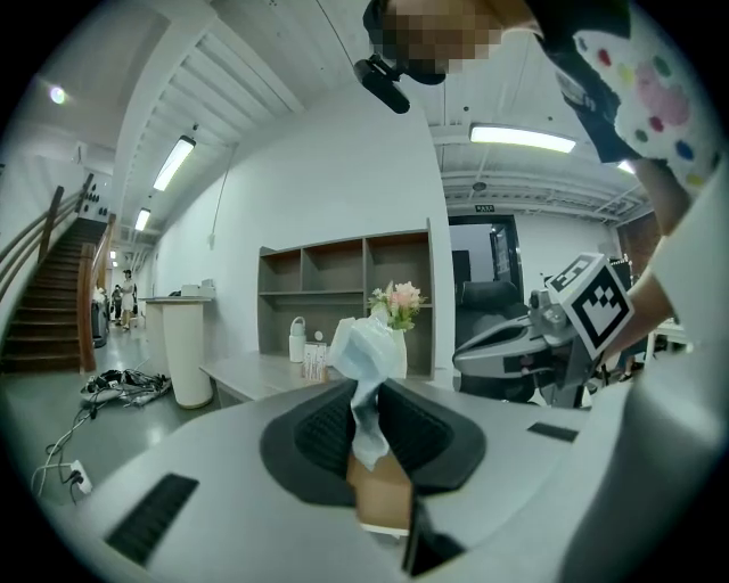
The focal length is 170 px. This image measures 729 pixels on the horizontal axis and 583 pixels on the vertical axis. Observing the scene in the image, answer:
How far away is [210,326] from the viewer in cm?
120.6

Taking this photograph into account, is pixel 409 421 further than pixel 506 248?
No

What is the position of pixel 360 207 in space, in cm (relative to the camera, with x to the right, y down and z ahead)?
(-3.5, -42.7, 81.6)

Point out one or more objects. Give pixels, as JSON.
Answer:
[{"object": "wad", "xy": [368, 353]}]

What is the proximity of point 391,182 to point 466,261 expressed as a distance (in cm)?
337.6

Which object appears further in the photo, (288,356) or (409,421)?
(288,356)

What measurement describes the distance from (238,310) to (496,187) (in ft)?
12.56

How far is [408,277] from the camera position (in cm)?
72.3

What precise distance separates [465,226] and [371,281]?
3792 millimetres

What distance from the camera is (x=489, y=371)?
152mm

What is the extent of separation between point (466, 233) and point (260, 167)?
3907 mm

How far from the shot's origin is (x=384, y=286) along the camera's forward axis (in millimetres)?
750

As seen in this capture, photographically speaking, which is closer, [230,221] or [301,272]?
[301,272]

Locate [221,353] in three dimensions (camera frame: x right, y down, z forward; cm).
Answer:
(-122.8, 51.9, 114.5)

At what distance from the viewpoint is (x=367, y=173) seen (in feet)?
2.67

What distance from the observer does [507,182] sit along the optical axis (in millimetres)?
1876

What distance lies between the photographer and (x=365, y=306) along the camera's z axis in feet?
2.16

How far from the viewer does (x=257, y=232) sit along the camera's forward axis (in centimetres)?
104.6
